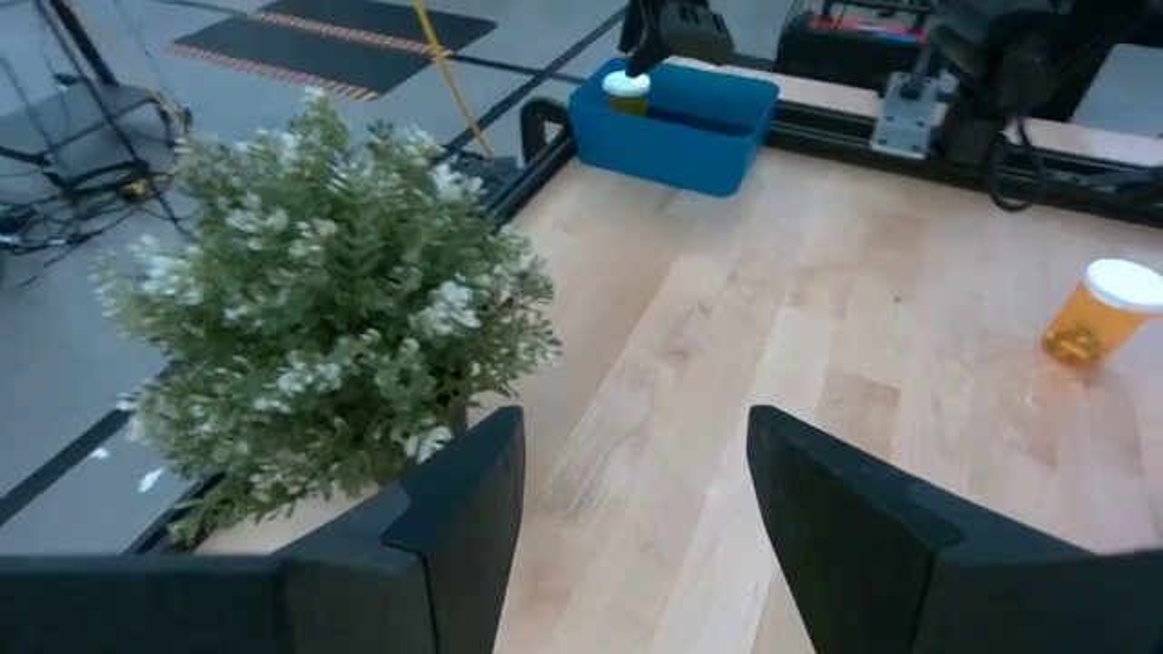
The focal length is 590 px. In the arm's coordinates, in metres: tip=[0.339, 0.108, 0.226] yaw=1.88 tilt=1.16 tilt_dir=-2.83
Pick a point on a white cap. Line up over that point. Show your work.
White cap: pixel (1123, 282)
Spot straight below the gripper: below the picture
Offset right in the picture ~ 0.334 m
Offset up in the picture ~ 0.227 m
Picture right, in the arm's axes = (cos(yaw), sin(yaw)) = (cos(1.88), sin(1.88)) = (-0.304, 0.953)
Picture up, in the arm's axes = (-sin(yaw), cos(yaw)) = (-0.953, -0.304)
Move = offset right * picture right + offset up * picture up = 0.334 * (-0.304, 0.953) + 0.227 * (-0.953, -0.304) = (-0.318, 0.249) m
Target = tip + move = (0.339, 0.108) + (-0.318, 0.249) = (0.021, 0.357) m
Length of the move = sqrt((-0.318)**2 + 0.249**2) = 0.404 m
Already lined up (within 0.02 m)? 0.404 >= 0.02, so no
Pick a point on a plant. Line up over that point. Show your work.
Plant: pixel (337, 311)
Spot straight below the gripper: below the picture
Offset right in the picture ~ -0.106 m
Offset up in the picture ~ 0.101 m
Picture right, in the arm's axes = (cos(yaw), sin(yaw)) = (cos(1.88), sin(1.88)) = (-0.304, 0.953)
Picture up, in the arm's axes = (-sin(yaw), cos(yaw)) = (-0.953, -0.304)
Move = offset right * picture right + offset up * picture up = -0.106 * (-0.304, 0.953) + 0.101 * (-0.953, -0.304) = (-0.064, -0.132) m
Target = tip + move = (0.339, 0.108) + (-0.064, -0.132) = (0.275, -0.024) m
Length of the move = sqrt((-0.064)**2 + (-0.132)**2) = 0.147 m
Already lined up (within 0.02 m)? 0.147 >= 0.02, so no
